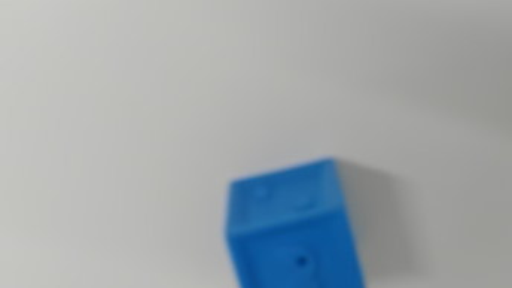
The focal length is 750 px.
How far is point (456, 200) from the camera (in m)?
0.374
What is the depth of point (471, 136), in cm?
36.6
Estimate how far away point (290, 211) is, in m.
0.328
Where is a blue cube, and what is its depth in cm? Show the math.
Pixel: (289, 238)
Endpoints: (234, 262), (351, 235)
Apparent size = sqrt((351 - 234)**2 + (262 - 235)**2) = 120 px
Real size ~ 5.2 cm
Distance = focal length * real size / apparent size = 750 * 5.2 / 120 = 32.5 cm
